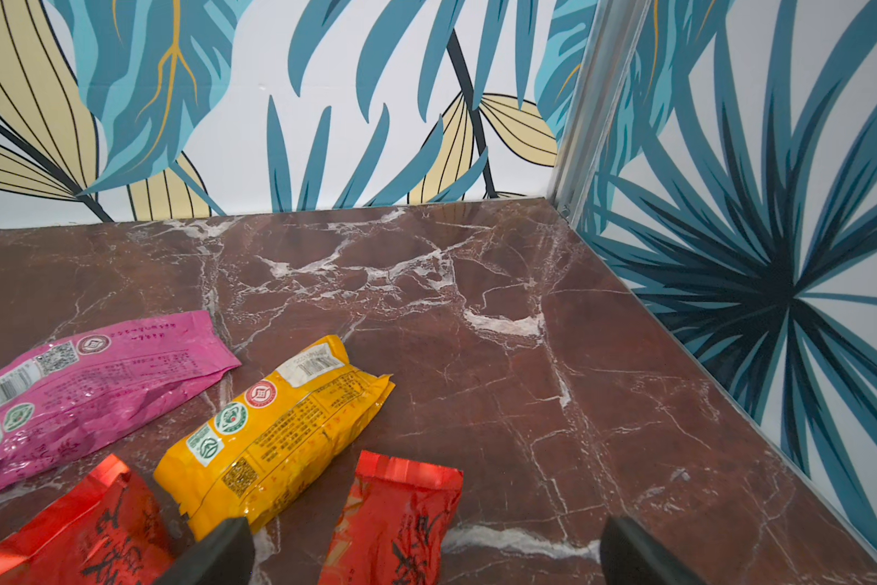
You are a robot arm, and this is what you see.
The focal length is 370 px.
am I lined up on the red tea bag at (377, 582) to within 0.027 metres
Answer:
no
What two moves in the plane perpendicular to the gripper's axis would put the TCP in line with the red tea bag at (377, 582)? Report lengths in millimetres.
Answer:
The sideways and vertical offset from the gripper's axis to the red tea bag at (377, 582) is 19 millimetres to the left and 62 millimetres down.
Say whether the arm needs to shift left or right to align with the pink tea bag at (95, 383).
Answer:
Left, I think.
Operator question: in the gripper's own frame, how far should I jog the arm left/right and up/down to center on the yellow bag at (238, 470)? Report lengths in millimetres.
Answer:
The in-plane displacement from the gripper axis to the yellow bag at (238, 470) amounts to 87 millimetres to the left and 45 millimetres down.
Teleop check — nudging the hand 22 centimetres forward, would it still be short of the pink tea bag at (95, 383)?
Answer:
no
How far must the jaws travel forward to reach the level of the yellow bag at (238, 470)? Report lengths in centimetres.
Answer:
Approx. 6.2 centimetres.
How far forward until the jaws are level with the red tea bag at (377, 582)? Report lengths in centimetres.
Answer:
2.5 centimetres more.
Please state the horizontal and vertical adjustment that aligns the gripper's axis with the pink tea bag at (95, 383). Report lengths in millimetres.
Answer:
Move the gripper 177 millimetres to the left and 27 millimetres down.
